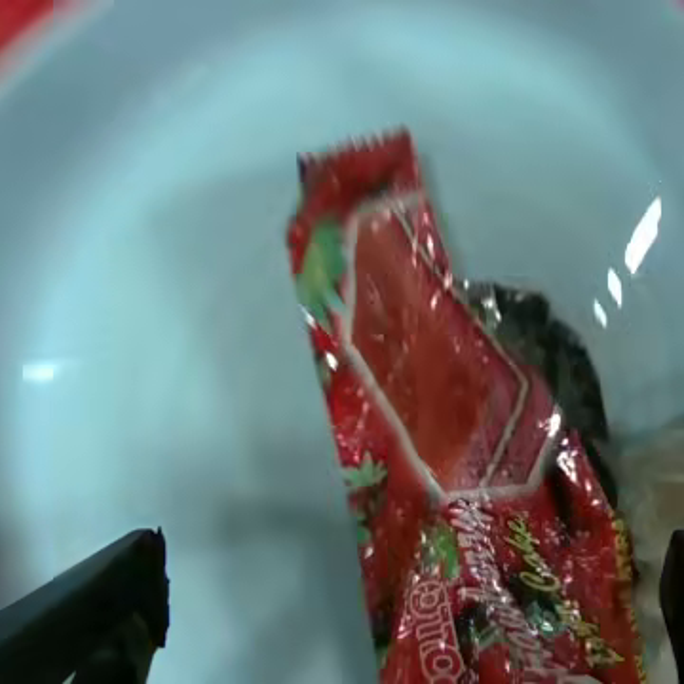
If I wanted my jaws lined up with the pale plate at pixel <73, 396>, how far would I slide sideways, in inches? 2.4 to the left
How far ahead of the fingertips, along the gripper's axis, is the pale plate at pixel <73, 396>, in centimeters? 2.4
